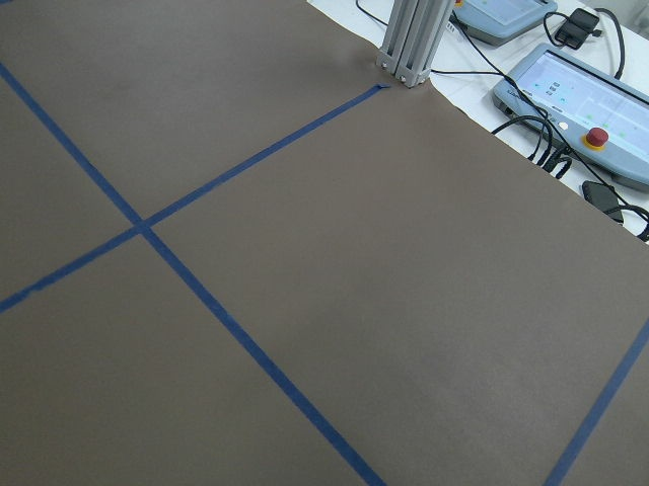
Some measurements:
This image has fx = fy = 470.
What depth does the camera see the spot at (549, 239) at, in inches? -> About 19.7in.
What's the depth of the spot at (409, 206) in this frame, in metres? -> The camera is 0.497m from the spot at (409, 206).
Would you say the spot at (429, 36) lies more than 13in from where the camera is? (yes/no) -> yes
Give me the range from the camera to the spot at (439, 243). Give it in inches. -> Its depth is about 18.7in.
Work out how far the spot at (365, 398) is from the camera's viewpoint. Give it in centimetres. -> The camera is 37.7cm from the spot at (365, 398).
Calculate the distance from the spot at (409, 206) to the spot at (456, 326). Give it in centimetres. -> 13.9cm
